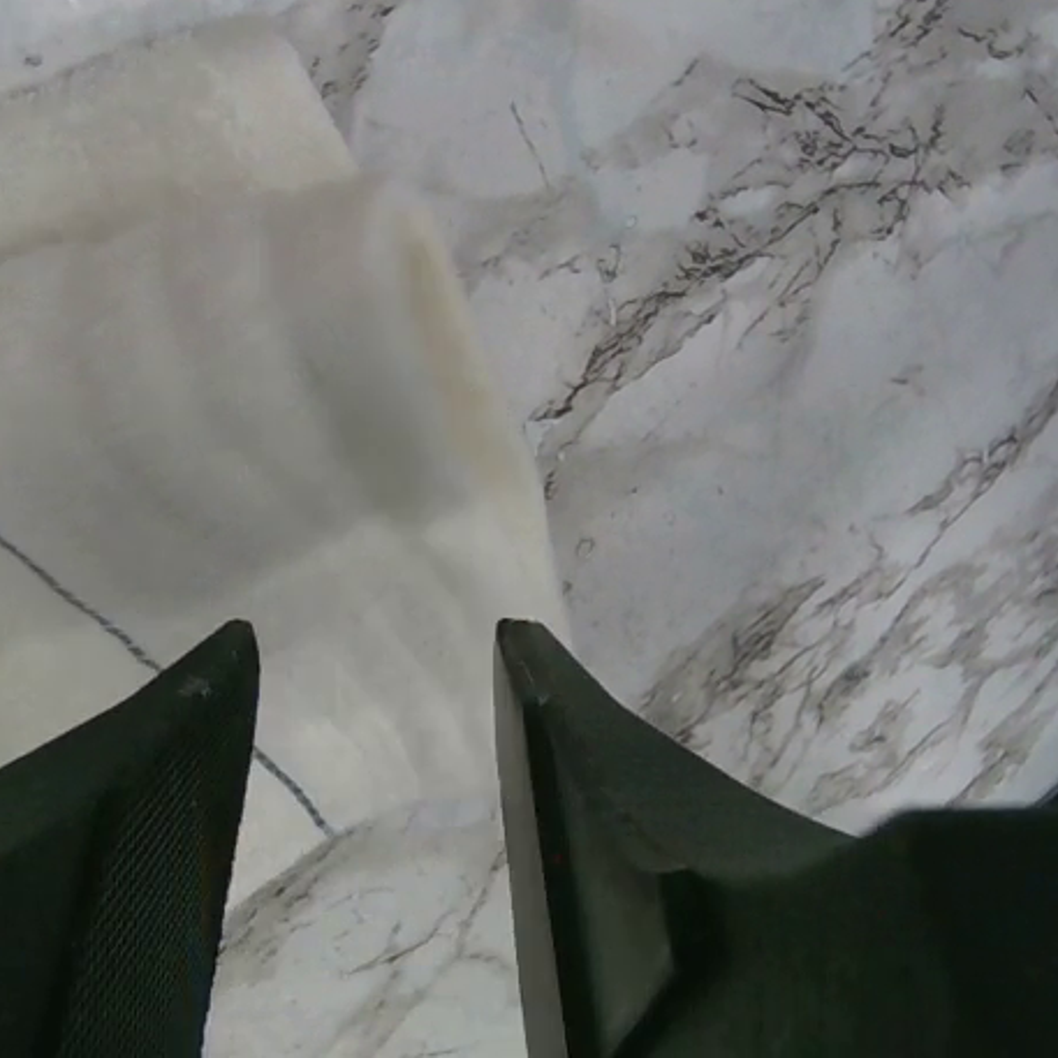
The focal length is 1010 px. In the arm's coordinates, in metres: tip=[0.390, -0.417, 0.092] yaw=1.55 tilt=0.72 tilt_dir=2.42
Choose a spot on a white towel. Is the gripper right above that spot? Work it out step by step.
White towel: at (63, 408)
Spot straight below the gripper: (244, 529)
Gap right in the image ≈ -0.031 m
Gap up in the image ≈ 0.026 m
Image right, in the arm's axes = (cos(yaw), sin(yaw)) = (cos(1.55), sin(1.55)) = (0.021, 1.000)
Image up, in the arm's axes = (-sin(yaw), cos(yaw)) = (-1.000, 0.021)
Move = gap right × image right + gap up × image up = -0.031 × (0.021, 1.000) + 0.026 × (-1.000, 0.021) = (-0.027, -0.030) m
Target = tip + move = (0.390, -0.417) + (-0.027, -0.030) = (0.363, -0.447) m
Distance to move = √((-0.027)² + (-0.030)²) = 0.040 m
Lined up (within 0.02 m)? 0.040 ≥ 0.02, so no
